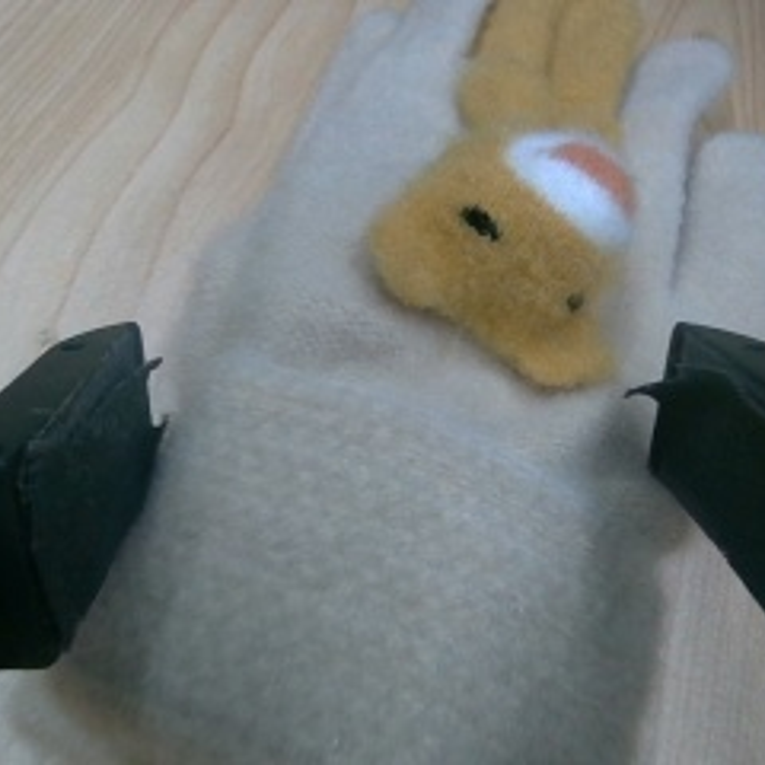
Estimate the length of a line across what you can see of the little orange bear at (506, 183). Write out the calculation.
True span ≈ 2.9 cm
Endpoints: (423, 174), (632, 199)
Apparent span = √((632 − 423)² + (199 − 174)²) = 210 px
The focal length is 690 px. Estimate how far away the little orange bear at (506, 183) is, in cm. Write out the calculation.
Depth = focal length × true span / apparent span = 690 × 2.9 / 210 = 9.5 cm
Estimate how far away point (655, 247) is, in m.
0.122
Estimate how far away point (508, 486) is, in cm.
8.4
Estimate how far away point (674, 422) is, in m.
0.090
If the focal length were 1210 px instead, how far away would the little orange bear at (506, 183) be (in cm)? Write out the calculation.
Depth = focal length × true span / apparent span = 1210 × 2.9 / 210 = 16.7 cm
